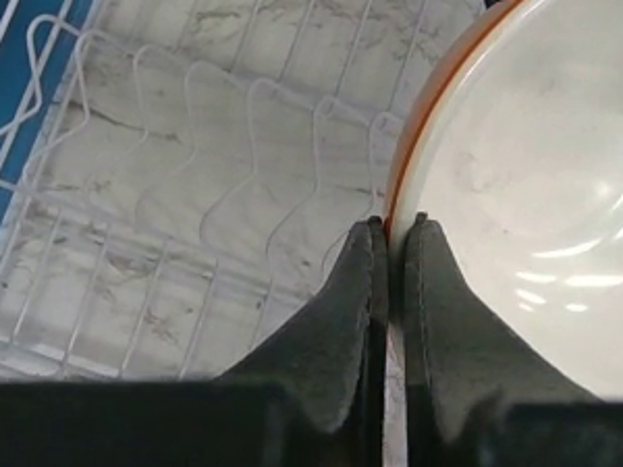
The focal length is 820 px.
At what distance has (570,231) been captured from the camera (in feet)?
0.60

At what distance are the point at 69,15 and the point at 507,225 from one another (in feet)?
1.17

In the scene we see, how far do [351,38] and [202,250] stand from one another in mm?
143

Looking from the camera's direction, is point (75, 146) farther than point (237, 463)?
Yes

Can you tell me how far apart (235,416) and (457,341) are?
57 mm

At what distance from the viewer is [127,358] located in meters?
0.45

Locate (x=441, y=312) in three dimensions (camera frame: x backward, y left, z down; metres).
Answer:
(-0.099, -0.016, 0.009)

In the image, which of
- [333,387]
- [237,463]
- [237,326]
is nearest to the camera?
[237,463]

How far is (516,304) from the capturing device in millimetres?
182

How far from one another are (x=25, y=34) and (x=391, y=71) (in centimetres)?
19.0

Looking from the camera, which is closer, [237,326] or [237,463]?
[237,463]

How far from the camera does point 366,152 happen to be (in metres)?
0.45

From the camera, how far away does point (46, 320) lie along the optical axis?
1.514ft

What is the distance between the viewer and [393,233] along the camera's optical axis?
0.14 metres

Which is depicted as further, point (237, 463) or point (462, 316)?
point (462, 316)

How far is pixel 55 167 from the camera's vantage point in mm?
471

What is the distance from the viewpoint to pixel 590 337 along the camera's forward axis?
0.608ft

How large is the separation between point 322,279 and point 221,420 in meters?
0.41

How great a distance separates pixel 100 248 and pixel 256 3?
162mm

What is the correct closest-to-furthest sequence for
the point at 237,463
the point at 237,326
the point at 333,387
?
the point at 237,463, the point at 333,387, the point at 237,326

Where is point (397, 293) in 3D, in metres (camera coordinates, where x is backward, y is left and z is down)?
(-0.130, -0.014, 0.009)

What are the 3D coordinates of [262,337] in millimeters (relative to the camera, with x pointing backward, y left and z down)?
(-443, 24, 53)

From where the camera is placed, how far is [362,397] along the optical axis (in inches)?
2.93
